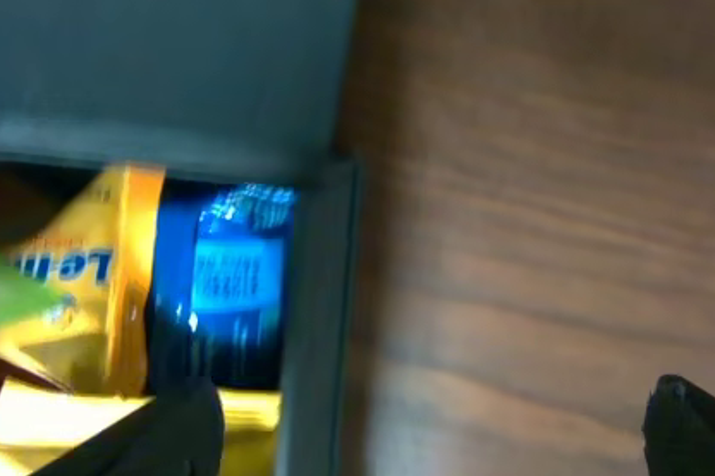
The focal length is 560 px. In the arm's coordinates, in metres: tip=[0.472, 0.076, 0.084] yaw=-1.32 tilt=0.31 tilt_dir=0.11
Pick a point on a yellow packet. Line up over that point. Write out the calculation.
Yellow packet: pixel (43, 418)
Going straight down, the gripper lands at: (414, 287)
Gap right in the picture ~ -0.079 m
Gap up in the picture ~ -0.011 m
Picture right, in the arm's axes = (cos(yaw), sin(yaw)) = (cos(-1.32), sin(-1.32)) = (0.248, -0.969)
Picture up, in the arm's axes = (-sin(yaw), cos(yaw)) = (0.969, 0.248)
Move = gap right * picture right + gap up * picture up = -0.079 * (0.248, -0.969) + (-0.011) * (0.969, 0.248) = (-0.030, 0.074) m
Target = tip + move = (0.472, 0.076) + (-0.030, 0.074) = (0.442, 0.150) m
Distance to move = sqrt((-0.030)**2 + 0.074**2) = 0.080 m
Lined up already (within 0.02 m)? 0.080 >= 0.02, so no
